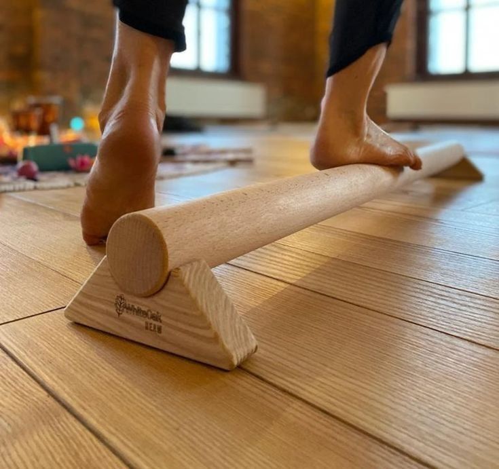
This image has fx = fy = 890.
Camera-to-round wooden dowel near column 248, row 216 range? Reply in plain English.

Estimated at 1.75 m.

